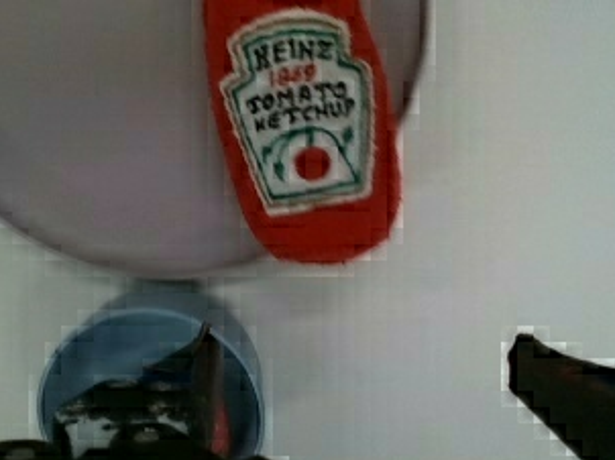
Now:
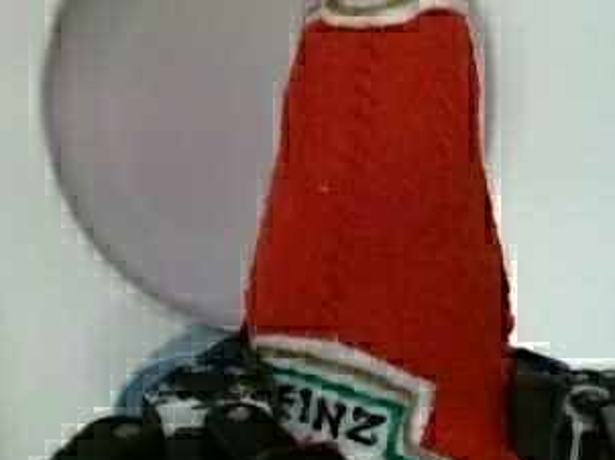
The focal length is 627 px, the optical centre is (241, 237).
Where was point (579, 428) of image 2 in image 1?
on the gripper
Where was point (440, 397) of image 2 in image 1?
moved
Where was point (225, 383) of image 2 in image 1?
on the gripper
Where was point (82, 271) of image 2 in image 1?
hidden
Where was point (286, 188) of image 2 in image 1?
moved
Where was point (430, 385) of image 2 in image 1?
moved
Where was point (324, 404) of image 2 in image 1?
moved
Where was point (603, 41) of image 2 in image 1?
out of view
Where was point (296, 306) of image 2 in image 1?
moved
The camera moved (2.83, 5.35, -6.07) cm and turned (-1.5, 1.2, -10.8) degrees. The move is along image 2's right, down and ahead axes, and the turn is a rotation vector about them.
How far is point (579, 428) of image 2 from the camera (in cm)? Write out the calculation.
Match in image 1: it moves with the camera, so can't triangulate
Depth by eye ≈ 11.5 cm
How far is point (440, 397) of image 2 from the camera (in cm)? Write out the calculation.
Match in image 1: it moved, so can't triangulate
Depth by eye ≈ 13.0 cm
